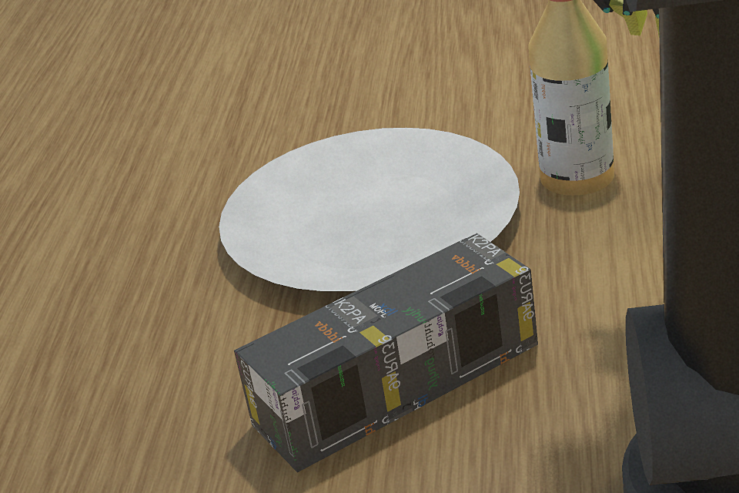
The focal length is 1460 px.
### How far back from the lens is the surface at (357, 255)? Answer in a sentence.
It's 48.0 in away.

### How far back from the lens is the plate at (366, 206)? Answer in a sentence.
It's 50.5 in away.

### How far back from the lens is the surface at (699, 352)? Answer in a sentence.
It's 32.1 in away.

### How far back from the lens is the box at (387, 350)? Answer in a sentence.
It's 39.7 in away.

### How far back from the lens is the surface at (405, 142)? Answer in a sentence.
It's 53.0 in away.

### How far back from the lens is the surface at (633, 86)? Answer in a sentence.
It's 55.3 in away.

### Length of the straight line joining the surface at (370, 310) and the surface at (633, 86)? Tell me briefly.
Estimated: 19.2 in.

